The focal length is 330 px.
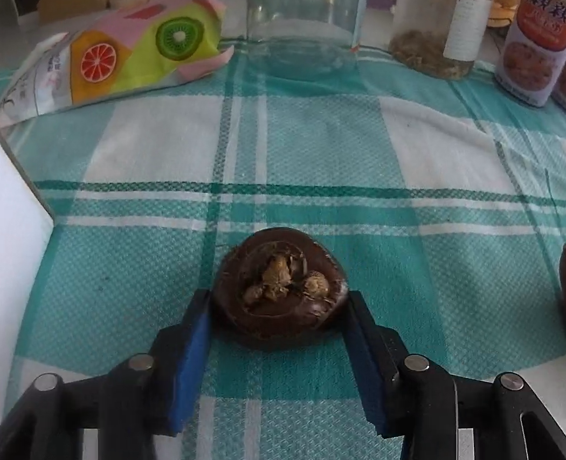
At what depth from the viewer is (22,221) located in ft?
0.377

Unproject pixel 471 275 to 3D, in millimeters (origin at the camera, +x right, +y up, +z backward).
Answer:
(87, -22, -135)

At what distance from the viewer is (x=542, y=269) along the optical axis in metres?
0.137

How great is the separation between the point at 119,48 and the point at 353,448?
0.840 ft

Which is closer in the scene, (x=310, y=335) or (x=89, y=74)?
(x=310, y=335)

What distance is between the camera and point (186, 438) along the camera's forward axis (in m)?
0.097

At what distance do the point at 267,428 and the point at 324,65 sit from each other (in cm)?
22.9

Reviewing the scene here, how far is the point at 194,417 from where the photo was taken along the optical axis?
0.102m

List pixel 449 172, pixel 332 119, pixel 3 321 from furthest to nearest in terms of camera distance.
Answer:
pixel 332 119 → pixel 449 172 → pixel 3 321

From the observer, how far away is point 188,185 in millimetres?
159

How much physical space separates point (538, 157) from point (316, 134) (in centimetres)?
17.0

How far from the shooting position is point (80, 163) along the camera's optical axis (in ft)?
0.545

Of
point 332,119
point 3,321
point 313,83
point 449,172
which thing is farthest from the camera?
point 313,83

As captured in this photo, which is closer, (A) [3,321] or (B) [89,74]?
(A) [3,321]

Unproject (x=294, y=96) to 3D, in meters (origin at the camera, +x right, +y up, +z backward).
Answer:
(0.007, 0.086, -0.203)

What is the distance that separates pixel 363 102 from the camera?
203 mm

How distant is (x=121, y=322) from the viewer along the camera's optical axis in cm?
11.9

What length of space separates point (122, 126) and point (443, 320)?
0.205m

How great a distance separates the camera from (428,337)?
0.120 metres

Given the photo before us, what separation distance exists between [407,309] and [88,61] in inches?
9.64

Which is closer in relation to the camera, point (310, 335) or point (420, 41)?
point (310, 335)

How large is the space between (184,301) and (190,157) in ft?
0.265

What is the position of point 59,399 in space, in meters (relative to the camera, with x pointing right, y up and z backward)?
(-0.054, -0.042, -0.060)
